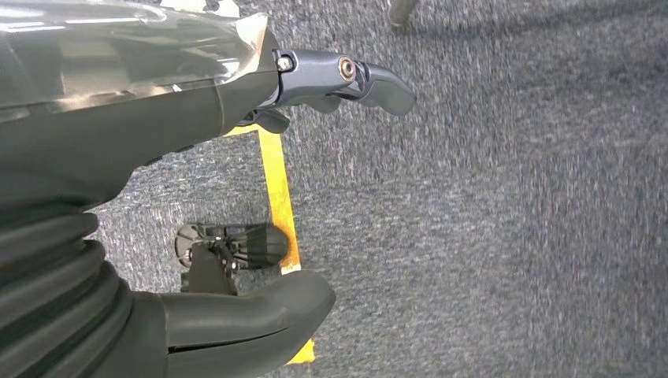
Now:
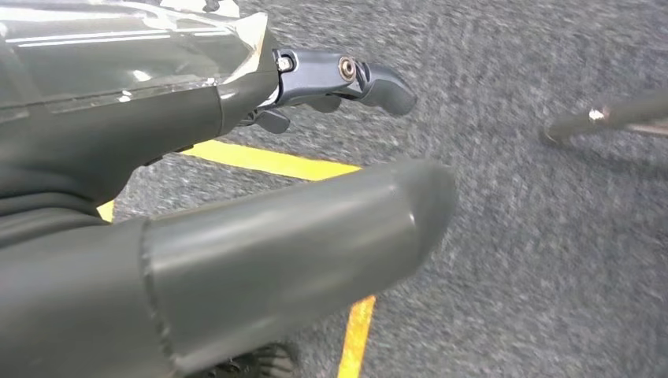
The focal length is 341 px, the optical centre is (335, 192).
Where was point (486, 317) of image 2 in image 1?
[400, 212]
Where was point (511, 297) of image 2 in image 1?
[416, 186]
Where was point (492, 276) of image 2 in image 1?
[393, 172]
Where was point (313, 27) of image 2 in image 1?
out of view
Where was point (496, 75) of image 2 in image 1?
out of view
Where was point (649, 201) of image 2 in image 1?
[505, 59]
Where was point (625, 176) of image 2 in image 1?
[478, 40]
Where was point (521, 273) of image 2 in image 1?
[418, 162]
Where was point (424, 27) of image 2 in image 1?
out of view
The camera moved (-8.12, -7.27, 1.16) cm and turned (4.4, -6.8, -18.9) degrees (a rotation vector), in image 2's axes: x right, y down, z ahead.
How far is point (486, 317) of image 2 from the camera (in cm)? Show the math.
In image 1: (400, 212)
Lens distortion: small
Without the rotation = (400, 212) rotated by (-4.4, 6.8, 18.9) degrees = (428, 267)
Disparity in x = 428 − 486 = -58 px
Pixels from centre = 428 − 335 = 93 px
Depth = (focal length × move right − pixels from centre × move ahead) ÷ disparity = (341 × (-8.12) − 93 × 1.16) ÷ (-58) = (-2768.92 − 107.88) ÷ (-58) = -2876.8 ÷ (-58) = 49.6 cm
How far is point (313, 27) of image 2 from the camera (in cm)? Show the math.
In image 1: out of view, so can't triangulate
Depth ≈ 45.5 cm
